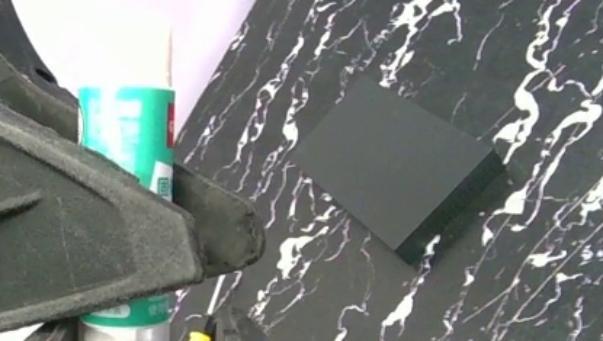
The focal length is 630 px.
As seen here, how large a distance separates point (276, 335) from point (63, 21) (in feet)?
1.400

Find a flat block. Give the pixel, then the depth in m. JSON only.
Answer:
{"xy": [395, 166], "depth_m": 0.523}

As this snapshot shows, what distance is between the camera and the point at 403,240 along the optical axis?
18.96 inches

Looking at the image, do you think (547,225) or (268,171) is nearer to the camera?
(547,225)

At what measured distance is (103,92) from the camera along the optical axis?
0.119 m

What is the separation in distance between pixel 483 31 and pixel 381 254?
0.688 ft

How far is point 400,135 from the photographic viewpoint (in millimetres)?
537

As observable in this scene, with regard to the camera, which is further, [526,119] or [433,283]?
[526,119]

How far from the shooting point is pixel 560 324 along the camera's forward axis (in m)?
0.416

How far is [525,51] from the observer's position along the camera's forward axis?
543 mm

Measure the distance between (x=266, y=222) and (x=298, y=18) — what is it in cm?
26.0

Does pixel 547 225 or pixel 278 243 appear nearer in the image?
pixel 547 225

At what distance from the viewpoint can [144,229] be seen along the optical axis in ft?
0.357

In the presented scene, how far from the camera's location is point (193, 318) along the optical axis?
59.0 centimetres

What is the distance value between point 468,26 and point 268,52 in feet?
0.773

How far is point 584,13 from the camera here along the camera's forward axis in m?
0.533

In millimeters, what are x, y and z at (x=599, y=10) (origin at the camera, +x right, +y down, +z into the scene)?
(212, -114, 527)

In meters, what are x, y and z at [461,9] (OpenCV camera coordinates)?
(0.134, -0.138, 0.606)
